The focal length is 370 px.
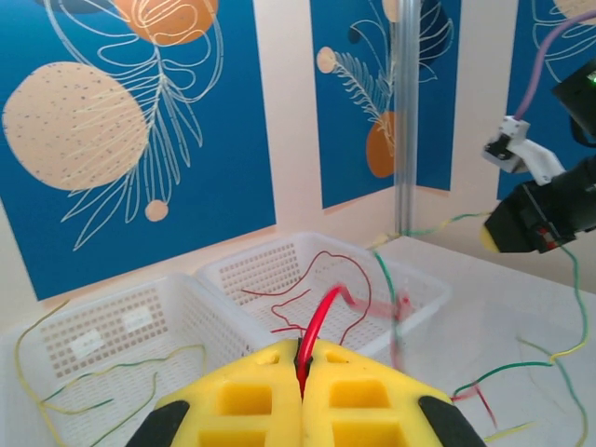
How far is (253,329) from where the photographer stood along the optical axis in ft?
1.488

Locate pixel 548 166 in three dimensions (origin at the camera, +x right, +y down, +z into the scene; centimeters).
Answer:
(24.3, -5.5, 35.2)

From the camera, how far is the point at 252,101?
657mm

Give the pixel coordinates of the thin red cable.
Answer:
(318, 317)

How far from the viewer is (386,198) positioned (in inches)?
37.44

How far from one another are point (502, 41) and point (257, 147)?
1.696ft

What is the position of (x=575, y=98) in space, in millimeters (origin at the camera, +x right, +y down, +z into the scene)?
(223, -101, 293)

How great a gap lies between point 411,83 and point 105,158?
0.686 m

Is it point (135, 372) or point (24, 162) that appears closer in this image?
point (24, 162)

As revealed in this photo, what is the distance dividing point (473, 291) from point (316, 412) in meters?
0.712

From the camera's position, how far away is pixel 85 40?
1.596 feet

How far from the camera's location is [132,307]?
1.907ft

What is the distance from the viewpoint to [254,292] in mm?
688

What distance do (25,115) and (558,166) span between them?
0.620 m

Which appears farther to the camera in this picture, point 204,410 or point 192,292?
point 192,292

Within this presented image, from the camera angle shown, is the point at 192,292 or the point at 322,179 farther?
the point at 322,179

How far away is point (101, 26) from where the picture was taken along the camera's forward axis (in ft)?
1.621

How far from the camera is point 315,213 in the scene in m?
0.808
